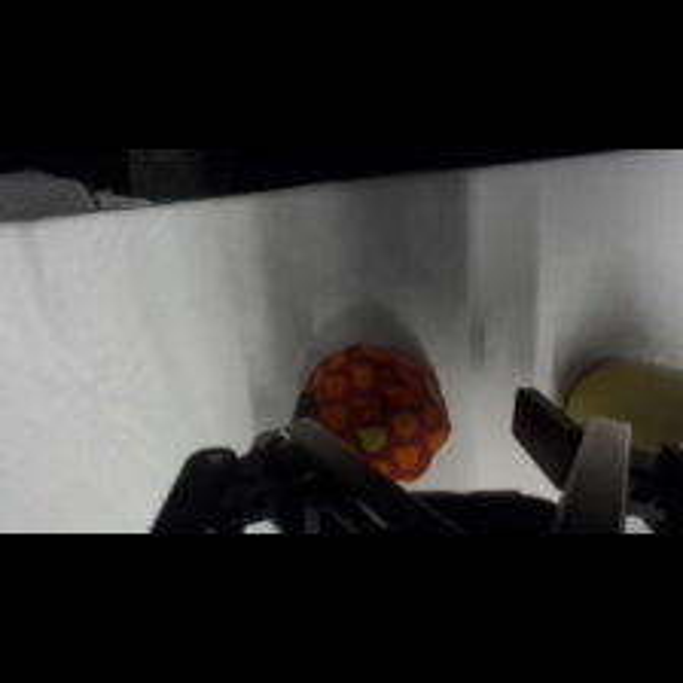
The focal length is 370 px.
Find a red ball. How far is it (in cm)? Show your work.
Pixel: (373, 413)
Edge pixels: (326, 358), (438, 447)
Apparent span = √((438 - 326)² + (447 - 358)²) = 143 px
Physical span ≈ 6.3 cm
Distance = focal length · physical span / apparent span = 370 · 6.3 / 143 = 16.3 cm
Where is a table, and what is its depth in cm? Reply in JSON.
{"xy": [138, 352], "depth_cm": 19.3}
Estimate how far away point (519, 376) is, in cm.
20.3
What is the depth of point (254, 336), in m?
0.193
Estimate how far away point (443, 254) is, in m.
0.187
